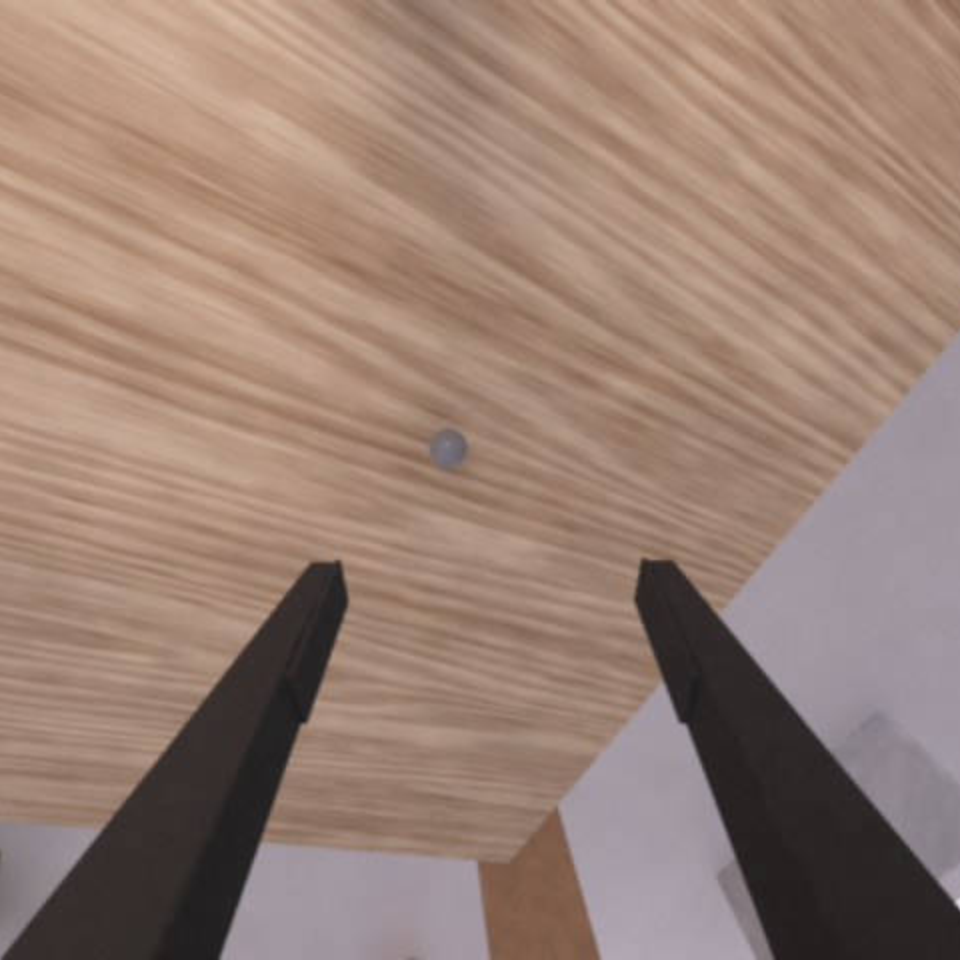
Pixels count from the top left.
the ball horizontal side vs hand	Left.
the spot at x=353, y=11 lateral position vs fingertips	Left: 66 mm.
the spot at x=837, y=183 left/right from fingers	Right: 217 mm.
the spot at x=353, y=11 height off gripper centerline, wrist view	Up: 155 mm.
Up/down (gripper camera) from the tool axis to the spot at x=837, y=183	Up.
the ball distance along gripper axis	202 mm.
